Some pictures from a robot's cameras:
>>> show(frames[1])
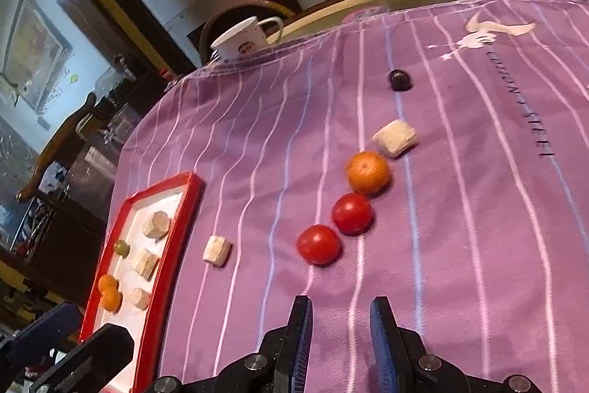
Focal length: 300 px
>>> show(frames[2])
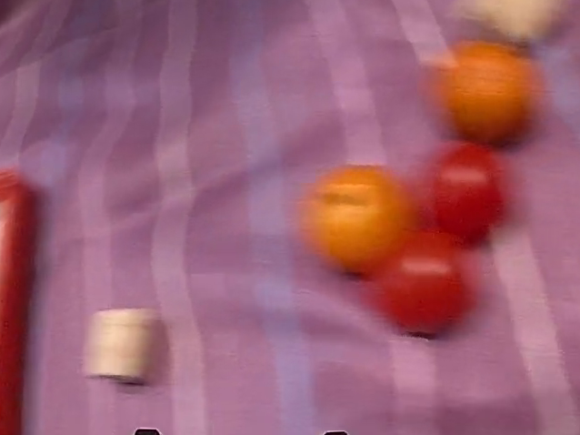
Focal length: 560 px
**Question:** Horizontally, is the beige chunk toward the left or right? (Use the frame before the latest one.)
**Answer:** Right.

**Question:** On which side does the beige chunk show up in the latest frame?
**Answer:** Left.

